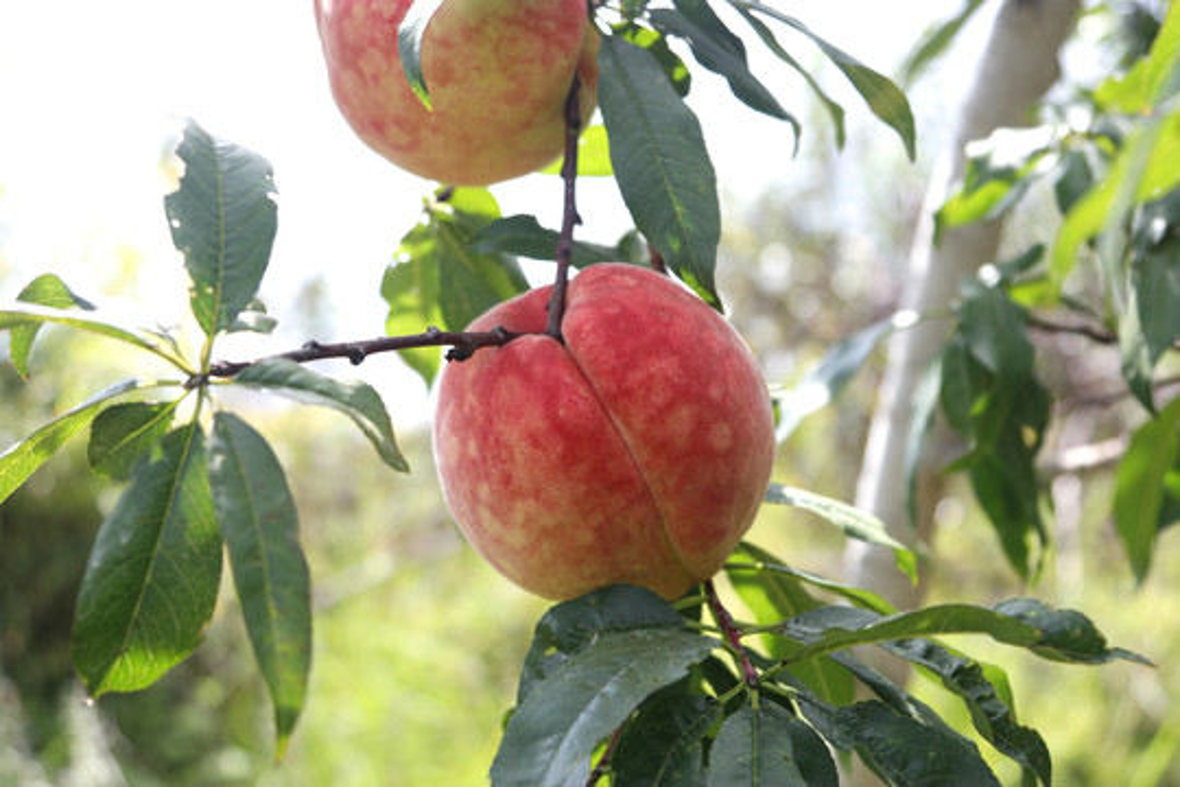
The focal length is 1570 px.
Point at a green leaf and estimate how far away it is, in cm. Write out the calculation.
Position in the image: (958, 621)
Opposite edges: (783, 626), (1141, 661)
Apparent span = sqrt((1141 - 783)^2 + (661 - 626)^2) = 360 px
Physical span ≈ 8.1 cm
Depth = focal length * physical span / apparent span = 1570 * 8.1 / 360 = 35.3 cm
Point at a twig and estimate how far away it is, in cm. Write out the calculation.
Position in the image: (370, 348)
Opposite edges: (186, 383), (518, 335)
Apparent span = sqrt((518 - 186)^2 + (383 - 335)^2) = 335 px
Physical span ≈ 8.0 cm
Depth = focal length * physical span / apparent span = 1570 * 8.0 / 335 = 37.5 cm
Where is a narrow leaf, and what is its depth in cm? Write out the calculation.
Position in the image: (263, 562)
Opposite edges: (228, 414), (280, 755)
Apparent span = sqrt((280 - 228)^2 + (755 - 414)^2) = 345 px
Physical span ≈ 7.0 cm
Depth = focal length * physical span / apparent span = 1570 * 7.0 / 345 = 31.9 cm
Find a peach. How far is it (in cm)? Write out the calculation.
Position in the image: (606, 438)
Opposite edges: (444, 490), (763, 385)
Apparent span = sqrt((763 - 444)^2 + (490 - 385)^2) = 336 px
Physical span ≈ 8.1 cm
Depth = focal length * physical span / apparent span = 1570 * 8.1 / 336 = 37.8 cm
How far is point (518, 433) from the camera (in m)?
0.371
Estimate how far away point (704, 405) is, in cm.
37.5
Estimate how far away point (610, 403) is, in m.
0.373
